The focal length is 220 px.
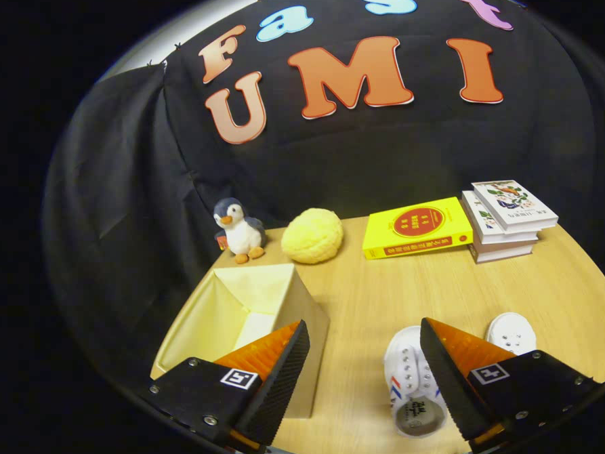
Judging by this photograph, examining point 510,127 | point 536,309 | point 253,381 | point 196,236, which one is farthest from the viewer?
point 196,236

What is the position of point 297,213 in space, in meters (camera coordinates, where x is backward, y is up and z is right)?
(-0.904, 0.061, -0.024)

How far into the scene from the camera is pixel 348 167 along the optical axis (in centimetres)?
70.7

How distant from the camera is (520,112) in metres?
0.337

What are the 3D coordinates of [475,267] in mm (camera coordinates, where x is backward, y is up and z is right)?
(-340, -94, 342)

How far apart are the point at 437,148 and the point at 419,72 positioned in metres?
0.288

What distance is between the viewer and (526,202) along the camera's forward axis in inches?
12.22

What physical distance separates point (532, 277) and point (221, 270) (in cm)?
60.2

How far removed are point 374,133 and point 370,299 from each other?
54.9cm

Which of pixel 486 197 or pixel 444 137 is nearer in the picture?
pixel 486 197

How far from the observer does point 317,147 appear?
0.709 metres

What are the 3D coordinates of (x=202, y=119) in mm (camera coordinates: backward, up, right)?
(-813, 532, -487)

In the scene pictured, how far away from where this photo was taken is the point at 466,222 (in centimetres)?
38.1

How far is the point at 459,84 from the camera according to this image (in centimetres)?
39.5

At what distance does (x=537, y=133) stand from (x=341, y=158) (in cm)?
70.5

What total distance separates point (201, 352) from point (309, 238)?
37.3 cm

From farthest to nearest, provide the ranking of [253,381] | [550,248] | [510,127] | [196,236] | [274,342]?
[196,236] → [510,127] → [550,248] → [274,342] → [253,381]

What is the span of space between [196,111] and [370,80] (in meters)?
0.754

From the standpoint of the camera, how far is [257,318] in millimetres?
429

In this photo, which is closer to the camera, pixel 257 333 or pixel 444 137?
pixel 257 333

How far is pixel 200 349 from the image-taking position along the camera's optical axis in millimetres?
308

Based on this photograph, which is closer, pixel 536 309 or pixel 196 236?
pixel 536 309

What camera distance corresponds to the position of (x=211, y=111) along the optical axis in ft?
2.545
